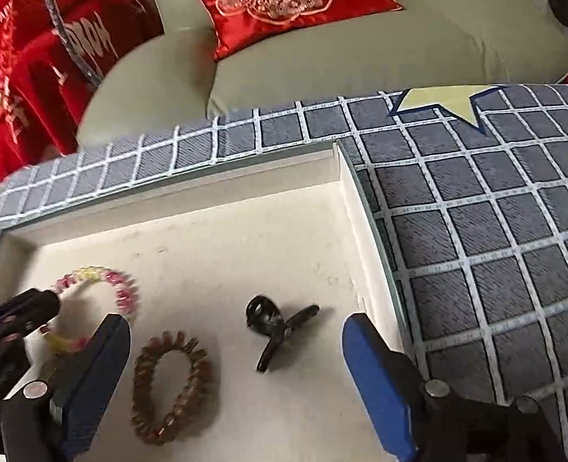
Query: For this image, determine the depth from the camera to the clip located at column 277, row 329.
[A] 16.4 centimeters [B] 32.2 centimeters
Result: [A] 16.4 centimeters
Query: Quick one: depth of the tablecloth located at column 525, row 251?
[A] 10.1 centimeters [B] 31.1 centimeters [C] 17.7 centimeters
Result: [C] 17.7 centimeters
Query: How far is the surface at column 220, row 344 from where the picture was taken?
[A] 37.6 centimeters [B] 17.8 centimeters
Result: [B] 17.8 centimeters
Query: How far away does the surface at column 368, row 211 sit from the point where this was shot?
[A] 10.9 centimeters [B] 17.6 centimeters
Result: [B] 17.6 centimeters
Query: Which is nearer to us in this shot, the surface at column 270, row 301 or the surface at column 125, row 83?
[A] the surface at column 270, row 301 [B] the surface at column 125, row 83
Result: [A] the surface at column 270, row 301
